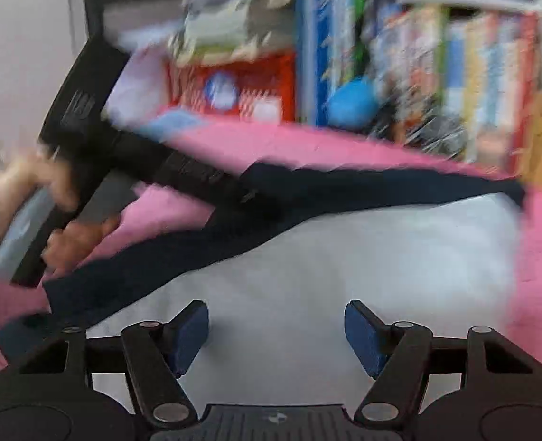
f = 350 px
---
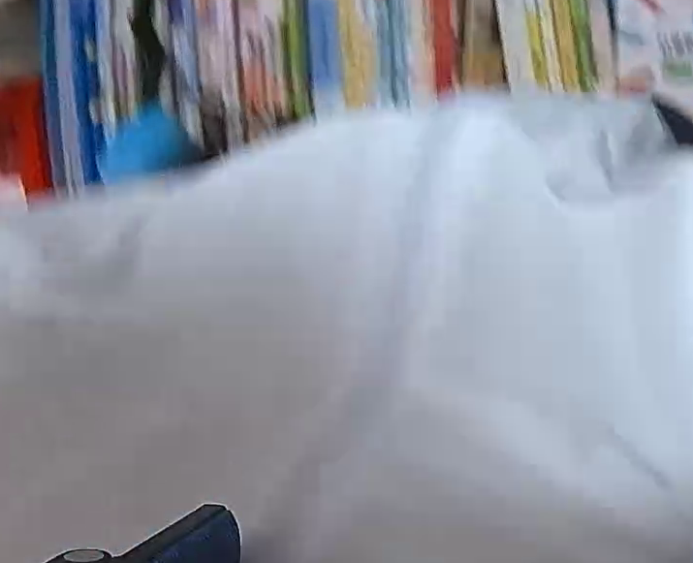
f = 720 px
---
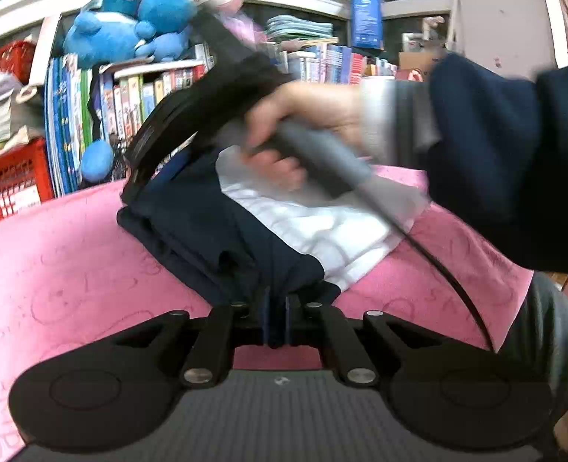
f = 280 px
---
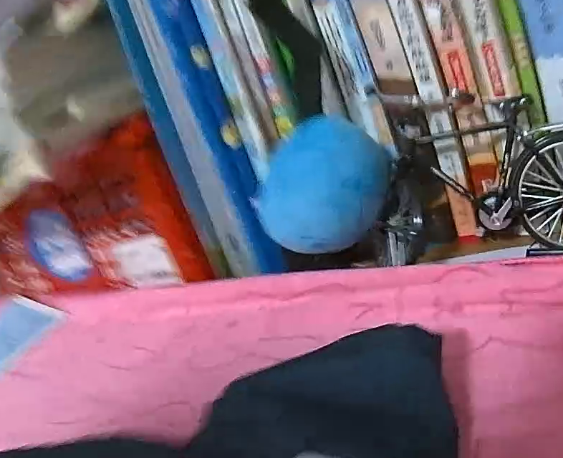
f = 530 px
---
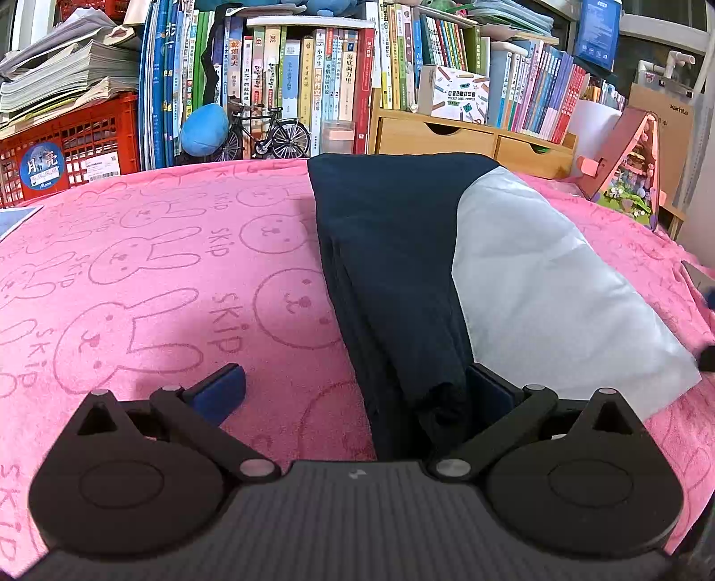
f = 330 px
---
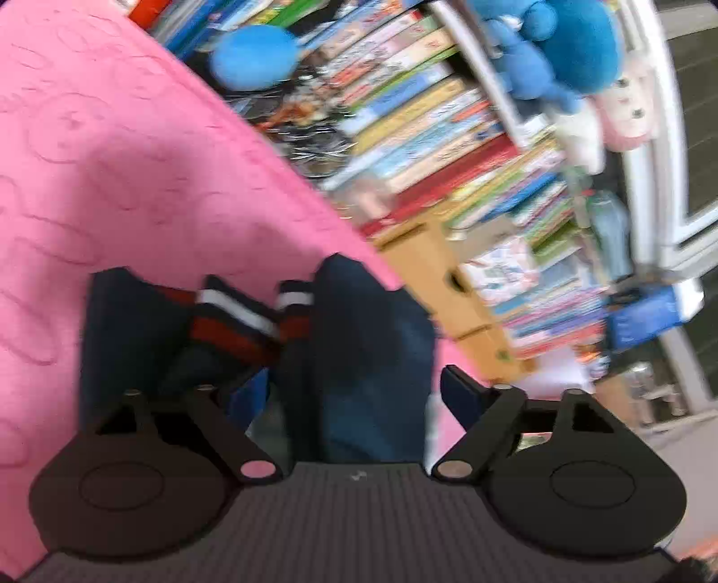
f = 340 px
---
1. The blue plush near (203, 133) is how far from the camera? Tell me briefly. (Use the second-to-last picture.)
About 37.8 centimetres from the camera.
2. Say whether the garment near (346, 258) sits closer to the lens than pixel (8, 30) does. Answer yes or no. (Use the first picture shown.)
yes
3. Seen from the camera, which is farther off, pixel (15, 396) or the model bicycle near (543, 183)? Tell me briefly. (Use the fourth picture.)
Pixel (15, 396) lies farther out.
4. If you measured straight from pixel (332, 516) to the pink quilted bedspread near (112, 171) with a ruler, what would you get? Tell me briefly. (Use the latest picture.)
About 21.7 centimetres, straight-line.
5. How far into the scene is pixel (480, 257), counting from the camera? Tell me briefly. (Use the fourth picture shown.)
28.8 centimetres or so.
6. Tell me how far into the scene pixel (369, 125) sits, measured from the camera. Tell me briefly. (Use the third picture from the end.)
Pixel (369, 125) sits about 29.4 centimetres away.
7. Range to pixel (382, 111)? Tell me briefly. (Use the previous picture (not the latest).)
I'd estimate 47.6 centimetres.
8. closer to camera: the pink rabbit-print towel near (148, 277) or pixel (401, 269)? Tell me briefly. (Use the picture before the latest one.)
Pixel (401, 269) is closer to the camera.
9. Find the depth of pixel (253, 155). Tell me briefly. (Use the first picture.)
It's roughly 52.3 centimetres from the lens.
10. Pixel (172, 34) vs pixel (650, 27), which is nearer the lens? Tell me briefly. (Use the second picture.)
Pixel (650, 27) is nearer.
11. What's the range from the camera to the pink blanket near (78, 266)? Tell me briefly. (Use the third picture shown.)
Roughly 23.0 centimetres from the viewpoint.
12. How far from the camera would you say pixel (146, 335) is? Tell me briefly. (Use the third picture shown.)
About 7.5 centimetres.
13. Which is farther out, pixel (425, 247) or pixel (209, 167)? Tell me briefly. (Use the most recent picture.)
That's pixel (425, 247).
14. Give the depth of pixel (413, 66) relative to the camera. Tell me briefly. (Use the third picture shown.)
About 70.3 centimetres.
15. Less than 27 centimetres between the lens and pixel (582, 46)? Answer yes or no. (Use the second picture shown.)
no
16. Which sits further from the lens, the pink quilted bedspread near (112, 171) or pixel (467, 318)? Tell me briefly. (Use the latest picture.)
I'd go with pixel (467, 318).
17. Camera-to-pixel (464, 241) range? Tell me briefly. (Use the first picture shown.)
Estimated at 21.4 centimetres.
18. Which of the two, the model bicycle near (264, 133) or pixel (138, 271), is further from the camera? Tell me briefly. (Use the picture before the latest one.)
That's the model bicycle near (264, 133).
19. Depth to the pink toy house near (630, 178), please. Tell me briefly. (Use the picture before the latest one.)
Approximately 45.8 centimetres.
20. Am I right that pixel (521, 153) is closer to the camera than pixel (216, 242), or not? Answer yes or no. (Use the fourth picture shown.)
yes
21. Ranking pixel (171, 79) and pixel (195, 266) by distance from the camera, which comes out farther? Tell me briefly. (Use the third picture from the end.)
Pixel (195, 266) is more distant.
